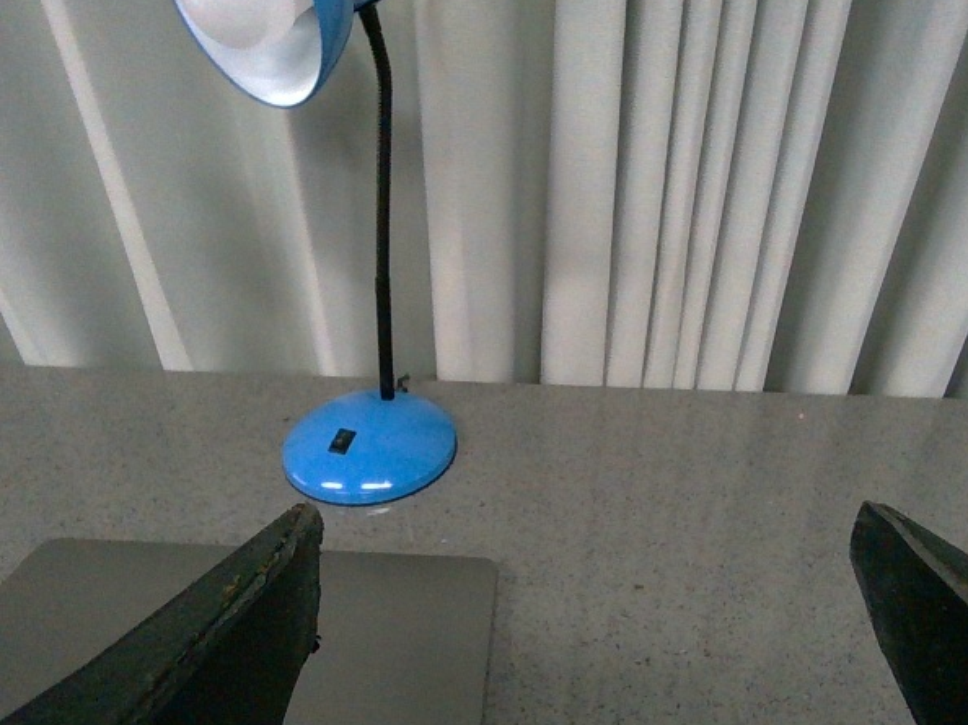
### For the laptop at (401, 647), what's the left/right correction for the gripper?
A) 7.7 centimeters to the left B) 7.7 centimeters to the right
A

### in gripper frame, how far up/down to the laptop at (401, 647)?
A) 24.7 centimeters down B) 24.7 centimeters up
A

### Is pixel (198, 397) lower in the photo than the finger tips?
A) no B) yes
A

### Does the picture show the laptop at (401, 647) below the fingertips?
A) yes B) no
A

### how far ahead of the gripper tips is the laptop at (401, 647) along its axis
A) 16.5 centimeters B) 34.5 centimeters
A

